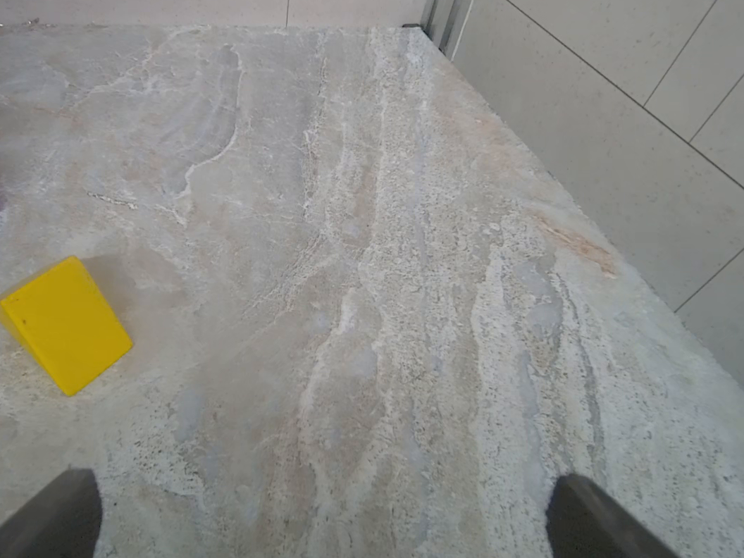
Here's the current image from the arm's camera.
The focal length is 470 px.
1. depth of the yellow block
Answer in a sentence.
It's 0.174 m away.
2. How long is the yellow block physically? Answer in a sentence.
I'd guess 0.042 m.
